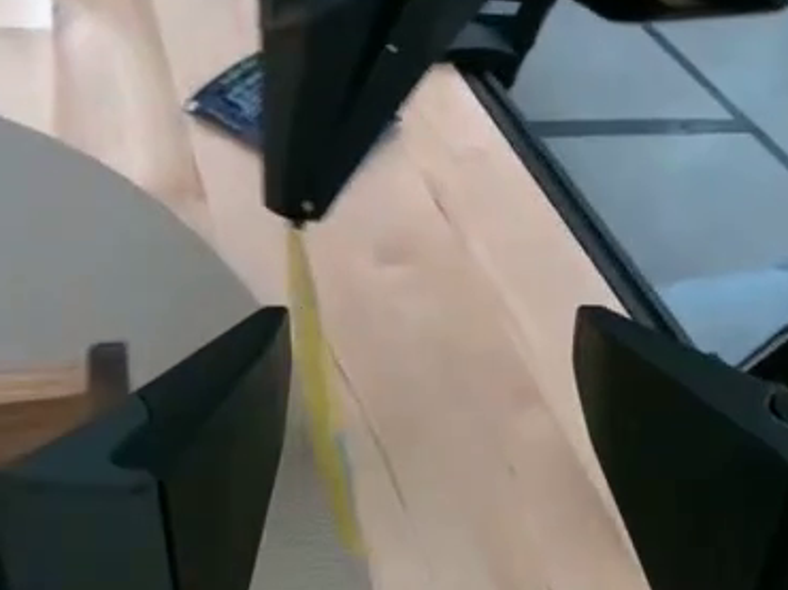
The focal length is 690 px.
Q1. Where is the thin yellow strip left-right relative to the gripper fingers, and how far?
[A] left: 2.9 cm
[B] right: 2.9 cm
A1. [A]

Q2. if the hand moves 17 cm straight ahead, does it still fall short of the thin yellow strip
[A] No
[B] Yes
A2. [A]

Q3. The thin yellow strip relative to the end effector axis, up/down, as seen from the wrist camera?
[A] up: 6.1 cm
[B] down: 6.1 cm
A3. [B]

